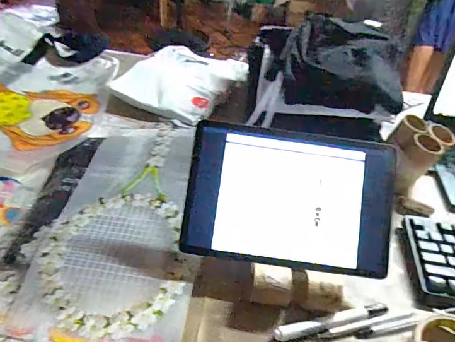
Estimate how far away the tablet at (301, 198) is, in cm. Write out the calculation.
Endpoints: (187, 182), (393, 209)
True span ≈ 25.3 cm
Apparent span = √((393 - 187)² + (209 - 182)²) = 208 px
Focal length ≈ 380 px
Distance = focal length · true span / apparent span = 380 · 25.3 / 208 = 46.2 cm
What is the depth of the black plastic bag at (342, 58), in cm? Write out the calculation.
Endpoints: (280, 64), (399, 65)
True span ≈ 19.3 cm
Apparent span = √((399 - 280)² + (65 - 64)²) = 119 px
Distance = focal length · true span / apparent span = 380 · 19.3 / 119 = 61.6 cm
